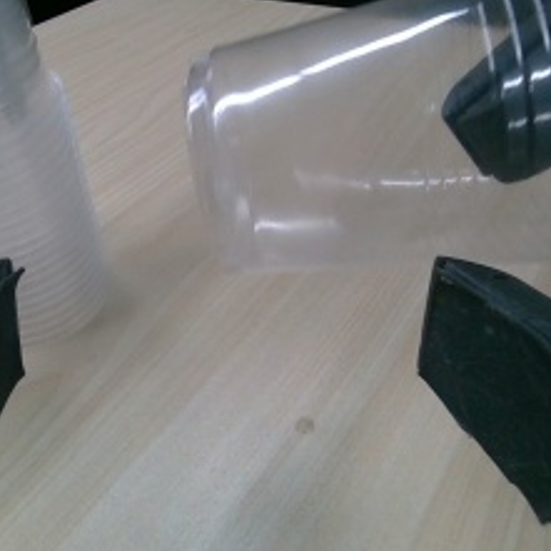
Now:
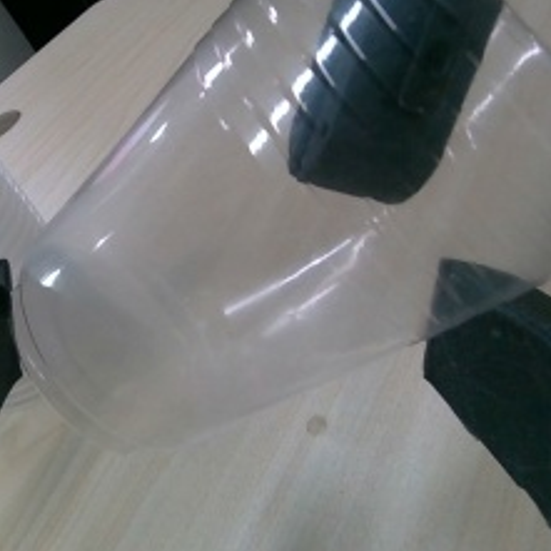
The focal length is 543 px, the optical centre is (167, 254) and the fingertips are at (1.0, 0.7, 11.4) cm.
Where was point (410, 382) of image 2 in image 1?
[398, 394]
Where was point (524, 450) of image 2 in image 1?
[516, 446]
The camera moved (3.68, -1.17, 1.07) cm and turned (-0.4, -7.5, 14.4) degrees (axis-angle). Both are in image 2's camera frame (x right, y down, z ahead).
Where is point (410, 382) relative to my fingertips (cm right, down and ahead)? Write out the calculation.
Match in image 1: (398, 394)
Lens distortion: small
Corrected for the turn = (398, 394) rotated by (0.4, 7.5, -14.4) degrees = (516, 324)
Parallax in x = 516 - 410 = 106 px
Pixels from centre = 516 - 167 = 349 px
Depth = (focal length · move right - pixels from centre · move ahead) / parallax = (543 · 3.68 - 349 · 1.07) / 106 = (1998.24 - 373.43) / 106 = 1624.81 / 106 = 15.3 cm
Right of the camera = (x - centre x) · depth / focal length = (410 - 167) · 15.3 / 543 = 6.8 cm
Down from the camera = (y - centre y) · depth / focal length = (382 - 254) · 15.3 / 543 = 3.6 cm
Offset = (right, down, depth) - fingertips = (6.8, 3.6, 15.3) - (1.0, 0.7, 11.4) = (5.8, 2.9, 3.9) cm
Between the fingers? no
